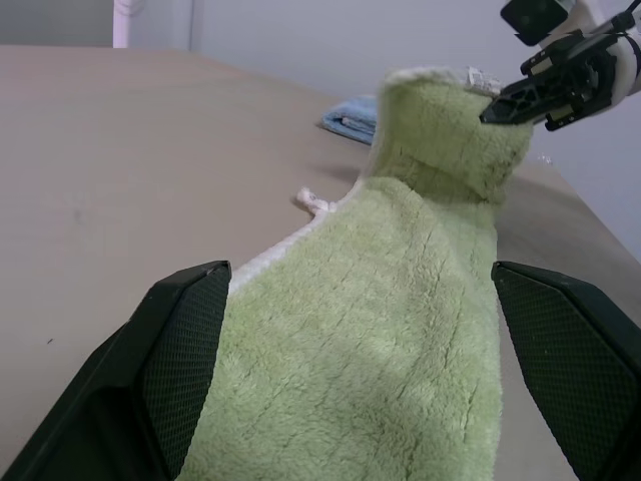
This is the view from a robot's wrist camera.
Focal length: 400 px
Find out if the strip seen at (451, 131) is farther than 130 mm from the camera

yes

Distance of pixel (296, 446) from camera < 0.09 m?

no

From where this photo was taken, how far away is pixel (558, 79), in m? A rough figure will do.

~0.27 m

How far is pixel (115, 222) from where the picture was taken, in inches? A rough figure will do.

~8 in

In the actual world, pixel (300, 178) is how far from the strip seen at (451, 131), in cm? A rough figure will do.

~12 cm

